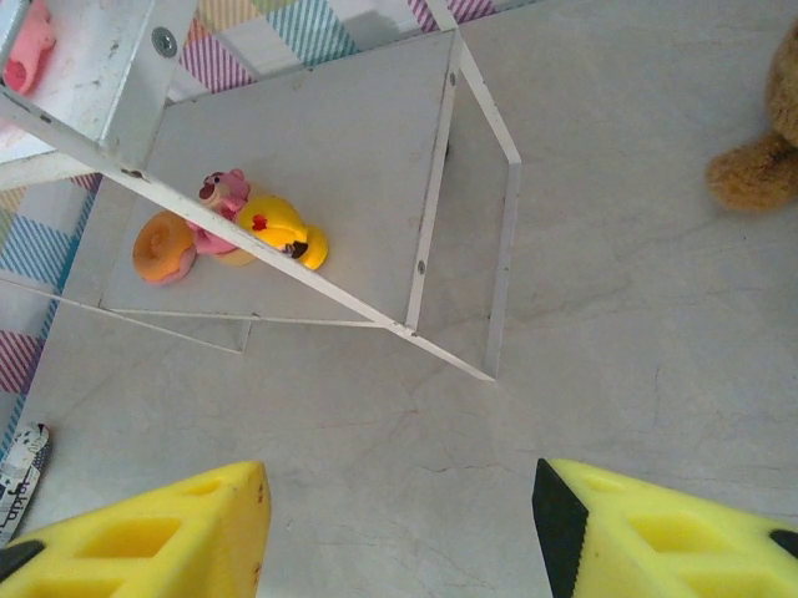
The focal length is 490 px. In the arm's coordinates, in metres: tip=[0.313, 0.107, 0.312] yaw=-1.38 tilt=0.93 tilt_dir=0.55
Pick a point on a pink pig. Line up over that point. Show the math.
Pink pig: at (38, 36)
Where the gripper would land: (581, 497)
Error right in the image ≈ -0.106 m
Error up in the image ≈ 0.132 m
Image right, in the arm's axes = (cos(yaw), sin(yaw)) = (cos(-1.38), sin(-1.38)) = (0.190, -0.982)
Image up, in the arm's axes = (-sin(yaw), cos(yaw)) = (0.982, 0.190)
Move = error right × image right + error up × image up = -0.106 × (0.190, -0.982) + 0.132 × (0.982, 0.190) = (0.109, 0.129) m
Goal = tip + move = (0.313, 0.107) + (0.109, 0.129) = (0.422, 0.236) m
Length of the move = √(0.109² + 0.129²) = 0.169 m
Lined up before moving (within 0.02 m)? 0.169 ≥ 0.02, so no
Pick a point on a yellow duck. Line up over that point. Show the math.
Yellow duck: at (267, 217)
Where the gripper would land: (581, 497)
Error right in the image ≈ -0.118 m
Error up in the image ≈ 0.140 m
Image right, in the arm's axes = (cos(yaw), sin(yaw)) = (cos(-1.38), sin(-1.38)) = (0.190, -0.982)
Image up, in the arm's axes = (-sin(yaw), cos(yaw)) = (0.982, 0.190)
Move = error right × image right + error up × image up = -0.118 × (0.190, -0.982) + 0.140 × (0.982, 0.190) = (0.115, 0.142) m
Goal = tip + move = (0.313, 0.107) + (0.115, 0.142) = (0.428, 0.249) m
Length of the move = √(0.115² + 0.142²) = 0.183 m
Lined up before moving (within 0.02 m)? 0.183 ≥ 0.02, so no
